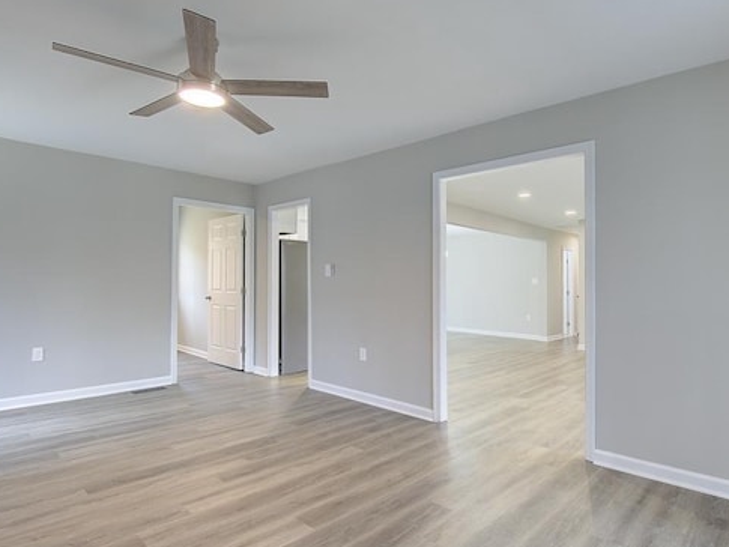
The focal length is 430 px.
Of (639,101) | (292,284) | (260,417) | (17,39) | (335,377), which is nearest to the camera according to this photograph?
(17,39)

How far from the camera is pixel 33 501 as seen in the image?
2.38 meters

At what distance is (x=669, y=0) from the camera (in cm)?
198

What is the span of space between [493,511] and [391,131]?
9.53 ft

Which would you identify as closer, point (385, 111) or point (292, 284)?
point (385, 111)

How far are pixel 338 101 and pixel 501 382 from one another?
3.79 meters

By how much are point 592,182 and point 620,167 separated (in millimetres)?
176

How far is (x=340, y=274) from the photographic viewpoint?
15.4 ft

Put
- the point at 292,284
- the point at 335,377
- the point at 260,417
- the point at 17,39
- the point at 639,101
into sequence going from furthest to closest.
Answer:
the point at 292,284 > the point at 335,377 > the point at 260,417 > the point at 639,101 > the point at 17,39

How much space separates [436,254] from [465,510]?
6.83 ft

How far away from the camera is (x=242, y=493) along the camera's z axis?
2481mm

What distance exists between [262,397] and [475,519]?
286 cm

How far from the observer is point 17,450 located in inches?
122

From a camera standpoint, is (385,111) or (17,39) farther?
(385,111)

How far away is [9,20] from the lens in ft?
7.06

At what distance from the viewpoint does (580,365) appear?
244 inches

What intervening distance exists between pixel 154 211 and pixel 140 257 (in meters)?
0.55

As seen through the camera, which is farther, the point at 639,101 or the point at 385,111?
the point at 385,111

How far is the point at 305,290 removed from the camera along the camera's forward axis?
5.93 m

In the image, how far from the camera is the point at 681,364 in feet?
8.53

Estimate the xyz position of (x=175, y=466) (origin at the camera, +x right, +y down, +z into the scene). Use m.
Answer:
(-1.24, 1.27, 2.84)

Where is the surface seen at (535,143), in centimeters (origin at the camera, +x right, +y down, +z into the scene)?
(127, -96, 323)

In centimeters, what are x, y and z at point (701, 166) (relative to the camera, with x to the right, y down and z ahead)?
(197, -63, 255)
